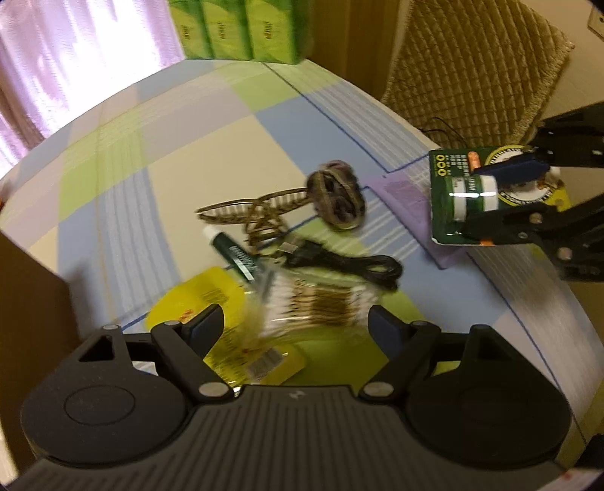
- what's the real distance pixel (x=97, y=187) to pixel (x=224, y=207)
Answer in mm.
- 196 millimeters
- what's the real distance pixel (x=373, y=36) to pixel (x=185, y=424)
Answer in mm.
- 925 millimeters
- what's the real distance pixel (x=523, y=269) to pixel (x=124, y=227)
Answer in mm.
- 408 millimeters
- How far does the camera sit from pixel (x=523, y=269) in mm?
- 212 millimeters
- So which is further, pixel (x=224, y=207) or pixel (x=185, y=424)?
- pixel (x=224, y=207)
